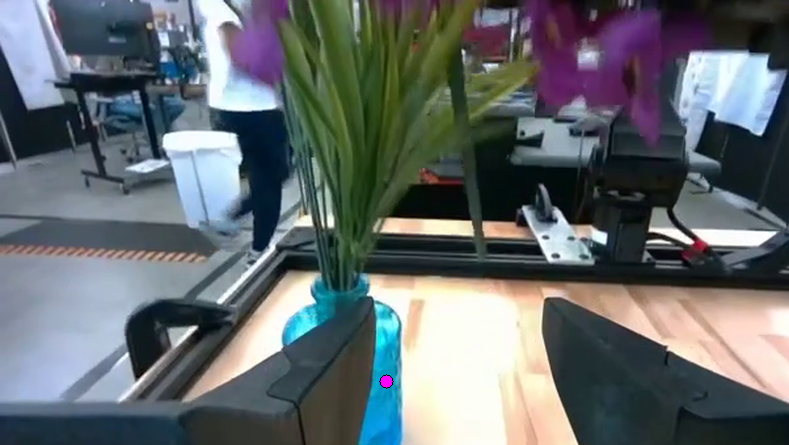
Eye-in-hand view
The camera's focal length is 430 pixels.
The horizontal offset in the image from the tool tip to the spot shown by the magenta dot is 29 mm left.
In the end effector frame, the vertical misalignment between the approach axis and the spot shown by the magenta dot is 87 mm down.
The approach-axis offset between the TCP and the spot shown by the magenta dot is 83 mm.
